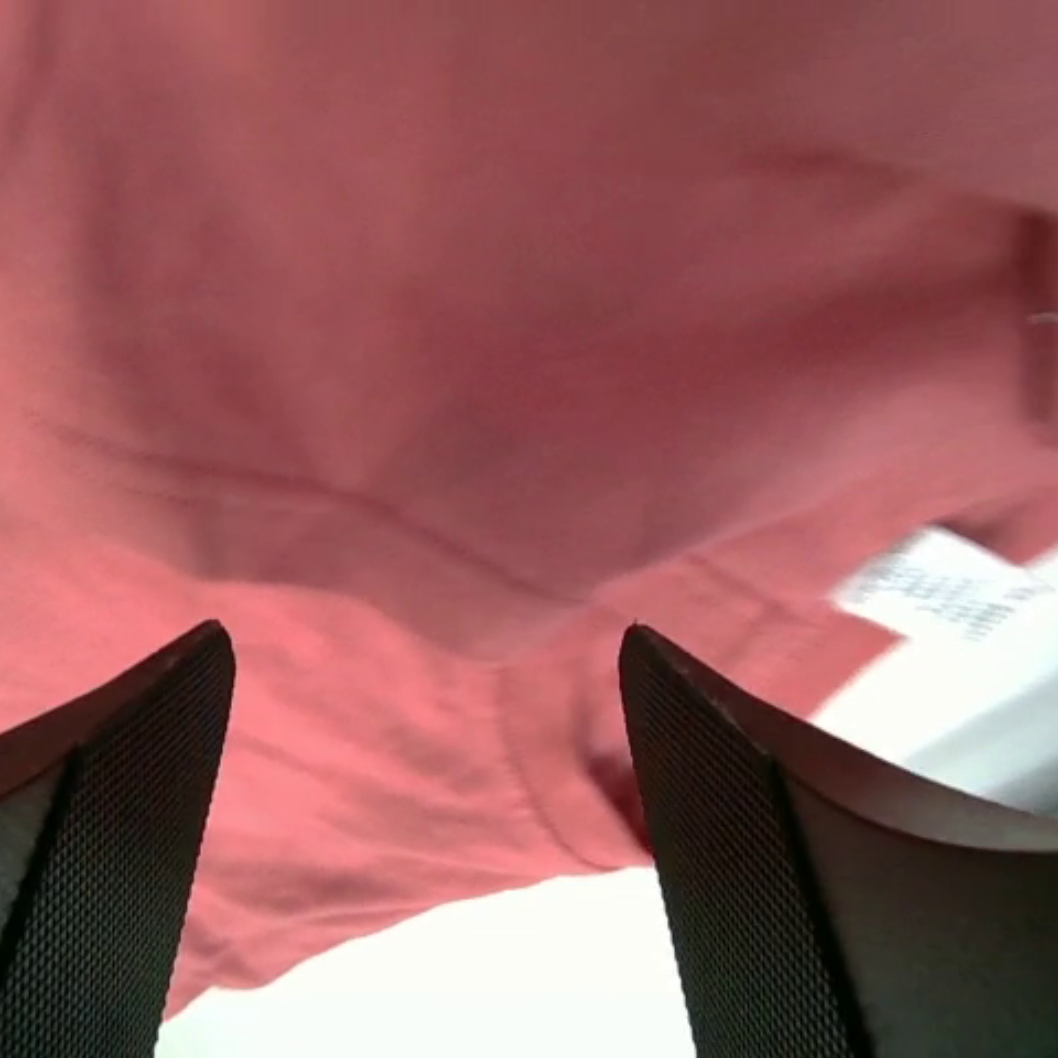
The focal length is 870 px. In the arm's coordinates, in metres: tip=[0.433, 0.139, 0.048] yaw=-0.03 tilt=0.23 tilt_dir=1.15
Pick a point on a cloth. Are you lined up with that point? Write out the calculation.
Cloth: pixel (422, 342)
Spot straight below the gripper: (410, 526)
Gap right in the picture: about 0.003 m
Gap up in the picture: about 0.041 m
Picture right, in the arm's axes = (cos(yaw), sin(yaw)) = (cos(-0.03), sin(-0.03)) = (1.000, -0.030)
Picture up, in the arm's axes = (-sin(yaw), cos(yaw)) = (0.030, 1.000)
Move = gap right * picture right + gap up * picture up = 0.003 * (1.000, -0.030) + 0.041 * (0.030, 1.000) = (0.004, 0.041) m
Goal = tip + move = (0.433, 0.139) + (0.004, 0.041) = (0.437, 0.180) m
Length of the move = sqrt(0.004^2 + 0.041^2) = 0.041 m
Lined up (within 0.02 m)? 0.041 >= 0.02, so no
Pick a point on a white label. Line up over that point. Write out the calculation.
White label: pixel (942, 585)
Spot straight below the gripper: (410, 526)
Gap right in the picture: about 0.109 m
Gap up in the picture: about -0.012 m
Picture right, in the arm's axes = (cos(yaw), sin(yaw)) = (cos(-0.03), sin(-0.03)) = (1.000, -0.030)
Picture up, in the arm's axes = (-sin(yaw), cos(yaw)) = (0.030, 1.000)
Move = gap right * picture right + gap up * picture up = 0.109 * (1.000, -0.030) + (-0.012) * (0.030, 1.000) = (0.109, -0.015) m
Goal = tip + move = (0.433, 0.139) + (0.109, -0.015) = (0.542, 0.124) m
Length of the move = sqrt(0.109^2 + (-0.015)^2) = 0.110 m
Lined up before moving (within 0.02 m)? 0.110 >= 0.02, so no
